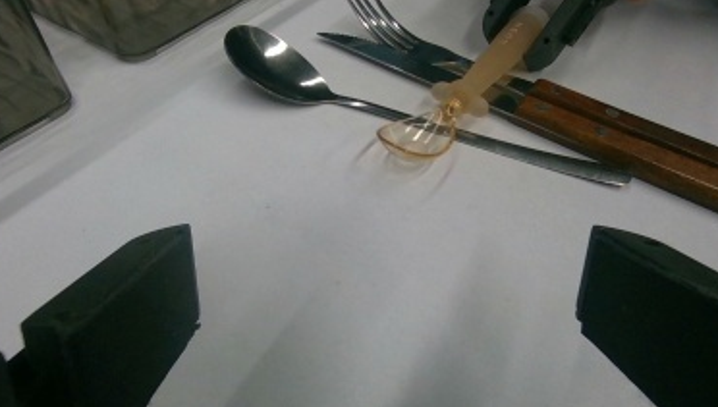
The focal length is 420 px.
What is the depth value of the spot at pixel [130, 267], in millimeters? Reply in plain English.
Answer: From the viewpoint of this photo, the spot at pixel [130, 267] is 67 mm away.
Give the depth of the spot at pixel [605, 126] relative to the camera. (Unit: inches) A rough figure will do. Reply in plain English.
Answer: The spot at pixel [605, 126] sits 7 in from the camera.
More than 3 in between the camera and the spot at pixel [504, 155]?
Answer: yes
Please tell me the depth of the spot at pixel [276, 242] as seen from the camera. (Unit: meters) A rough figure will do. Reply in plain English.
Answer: The range from the camera to the spot at pixel [276, 242] is 0.15 m.
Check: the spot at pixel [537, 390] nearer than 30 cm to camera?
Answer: yes
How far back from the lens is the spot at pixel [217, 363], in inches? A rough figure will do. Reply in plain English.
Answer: From the viewpoint of this photo, the spot at pixel [217, 363] is 5 in away.
